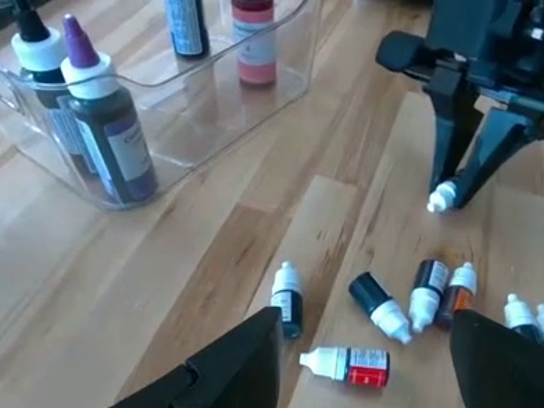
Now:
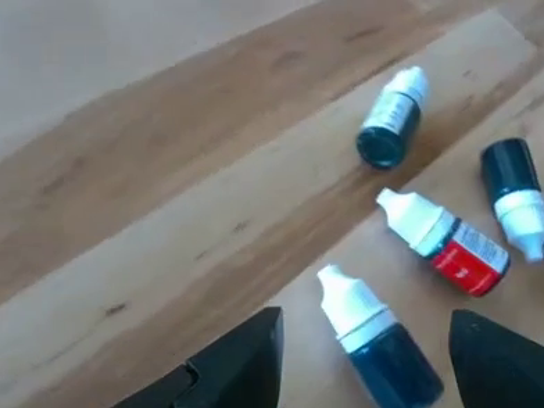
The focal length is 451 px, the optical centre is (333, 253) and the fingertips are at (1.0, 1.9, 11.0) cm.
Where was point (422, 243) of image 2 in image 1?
[336, 373]
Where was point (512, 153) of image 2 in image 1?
[365, 284]
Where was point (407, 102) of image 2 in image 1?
[287, 294]
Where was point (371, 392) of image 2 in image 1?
out of view
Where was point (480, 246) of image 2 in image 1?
[367, 359]
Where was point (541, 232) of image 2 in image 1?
[403, 323]
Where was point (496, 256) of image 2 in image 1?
[379, 359]
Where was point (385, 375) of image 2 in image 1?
out of view
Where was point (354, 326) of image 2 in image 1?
out of view
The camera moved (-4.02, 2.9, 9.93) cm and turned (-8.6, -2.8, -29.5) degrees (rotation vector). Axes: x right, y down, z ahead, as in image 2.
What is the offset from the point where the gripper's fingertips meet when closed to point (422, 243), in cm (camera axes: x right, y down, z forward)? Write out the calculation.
In image 1: (336, 373)
Lens distortion: small
Corrected for the turn = (336, 373) rotated by (8.6, 2.8, 29.5) degrees = (316, 297)
Disparity in x = 316 − 422 = -106 px
Pixels from centre = 316 − 333 = -17 px
Depth = (focal length × move right − pixels from centre × move ahead) / disparity = (451 × (-4.02) − (-17) × 9.93) / (-106) = (-1813.02 − (-168.81)) / (-106) = -1644.21 / (-106) = 15.5 cm
Right of the camera = (x − centre x) × depth / focal length = (422 − 333) × 15.5 / 451 = 3.1 cm
Down from the camera = (y − centre y) × depth / focal length = (243 − 253) × 15.5 / 451 = -0.3 cm
Offset = (right, down, depth) − fingertips = (3.1, -0.3, 15.5) − (1.0, 1.9, 11.0) = (2.1, -2.2, 4.5) cm
Between the fingers? no
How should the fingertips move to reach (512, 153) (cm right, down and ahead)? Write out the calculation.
In image 1: (365, 284)
Lens distortion: small
Corrected for the turn = (365, 284) rotated by (8.6, 2.8, 29.5) degrees = (384, 236)
Disparity in x = 384 − 512 = -128 px
Pixels from centre = 384 − 333 = 51 px
Depth = (focal length × move right − pixels from centre × move ahead) / disparity = (451 × (-4.02) − 51 × 9.93) / (-128) = (-1813.02 − 506.43) / (-128) = -2319.45 / (-128) = 18.1 cm
Right of the camera = (x − centre x) × depth / focal length = (512 − 333) × 18.1 / 451 = 7.2 cm
Down from the camera = (y − centre y) × depth / focal length = (153 − 253) × 18.1 / 451 = -4.0 cm
Offset = (right, down, depth) − fingertips = (7.2, -4.0, 18.1) − (1.0, 1.9, 11.0) = (6.2, -5.9, 7.1) cm
Between the fingers? no
